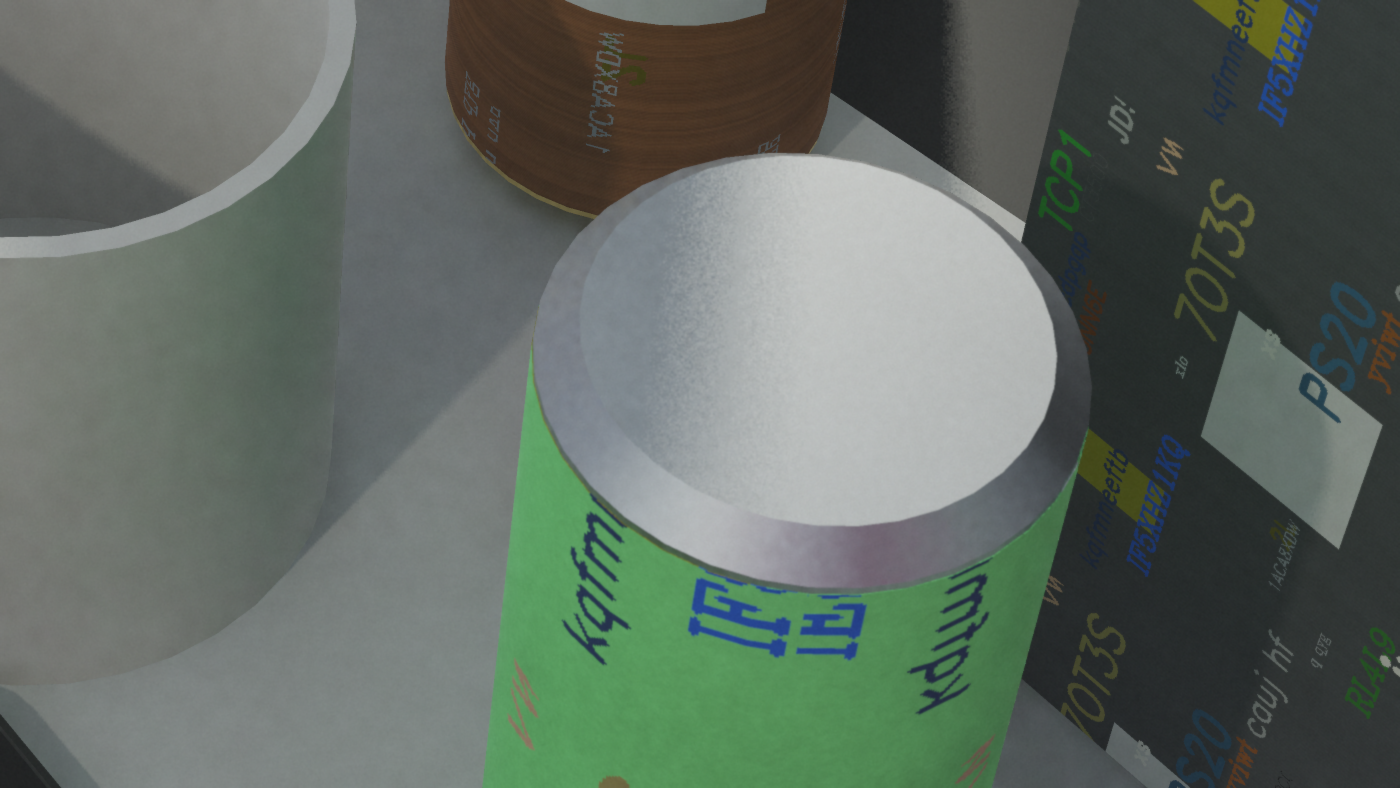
Q: camera distance: the surface at (x=697, y=265) less than the surface at (x=1152, y=519)?
A: yes
Q: Between the surface at (x=1060, y=564) and the surface at (x=550, y=464), which is at greater depth?
A: the surface at (x=1060, y=564)
Q: What's the distance between the surface at (x=550, y=464) and the surface at (x=1260, y=379)?
A: about 4.3 inches
Q: What's the distance from my viewpoint to the surface at (x=1242, y=420)?
A: about 19.4 inches
Q: Measure the surface at (x=1242, y=420) to the surface at (x=1152, y=519), straight line.
A: about 1.1 inches
Q: At what distance from the camera does the surface at (x=1197, y=112) appear?
A: about 18.6 inches
Q: How far would I have to move to get from the surface at (x=1060, y=564) to the surface at (x=1197, y=112) in a straight line?
A: about 3.2 inches
